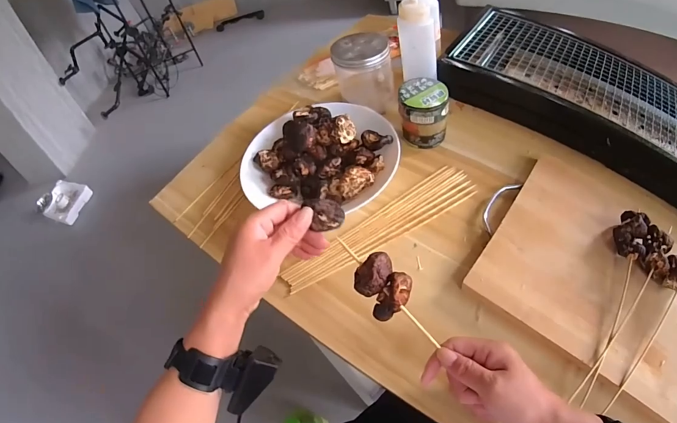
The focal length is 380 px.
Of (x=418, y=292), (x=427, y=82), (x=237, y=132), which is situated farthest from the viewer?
(x=237, y=132)

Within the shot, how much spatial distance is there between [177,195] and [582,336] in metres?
0.54

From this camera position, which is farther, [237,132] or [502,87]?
[237,132]

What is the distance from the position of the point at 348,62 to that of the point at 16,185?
240.0cm

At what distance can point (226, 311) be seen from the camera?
11.32 inches

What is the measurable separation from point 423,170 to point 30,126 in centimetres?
213.6

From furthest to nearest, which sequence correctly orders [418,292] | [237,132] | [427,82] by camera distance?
[237,132] → [427,82] → [418,292]

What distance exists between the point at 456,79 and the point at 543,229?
0.25 metres

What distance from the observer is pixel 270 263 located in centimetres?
30.3

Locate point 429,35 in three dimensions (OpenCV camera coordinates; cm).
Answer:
(12.3, -22.8, 44.1)

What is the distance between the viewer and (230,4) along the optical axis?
2483 millimetres

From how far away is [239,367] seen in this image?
11.98 inches

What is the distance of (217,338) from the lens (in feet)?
0.94

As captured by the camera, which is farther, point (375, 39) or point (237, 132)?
point (237, 132)

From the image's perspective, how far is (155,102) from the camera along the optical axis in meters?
2.08

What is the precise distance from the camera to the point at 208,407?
0.966 ft

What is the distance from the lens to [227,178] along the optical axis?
20.15 inches

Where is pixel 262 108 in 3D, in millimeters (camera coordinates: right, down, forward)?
(-123, -169, 593)

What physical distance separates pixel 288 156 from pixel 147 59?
2.36 metres

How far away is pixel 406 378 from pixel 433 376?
4.4 centimetres

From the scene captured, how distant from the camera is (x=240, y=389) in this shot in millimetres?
306

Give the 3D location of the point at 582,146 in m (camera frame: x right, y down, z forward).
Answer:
(0.326, -0.087, 0.418)

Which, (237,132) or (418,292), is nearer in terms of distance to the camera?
(418,292)
